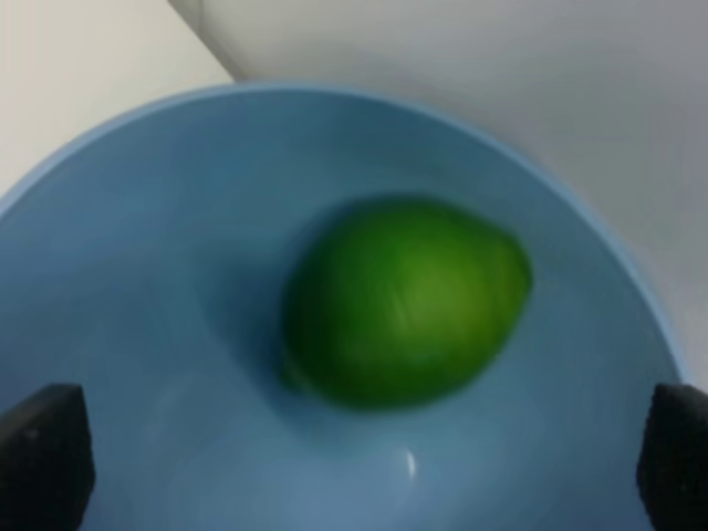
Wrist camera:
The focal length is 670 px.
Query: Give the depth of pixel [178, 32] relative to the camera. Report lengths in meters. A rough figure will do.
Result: 0.31
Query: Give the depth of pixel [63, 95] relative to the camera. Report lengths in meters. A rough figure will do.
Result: 0.28
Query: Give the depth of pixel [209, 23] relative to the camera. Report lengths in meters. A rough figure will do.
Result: 0.32
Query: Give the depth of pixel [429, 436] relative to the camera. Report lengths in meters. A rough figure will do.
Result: 0.25
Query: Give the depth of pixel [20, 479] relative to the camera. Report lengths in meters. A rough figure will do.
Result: 0.09
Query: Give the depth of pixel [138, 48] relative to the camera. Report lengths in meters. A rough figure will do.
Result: 0.30
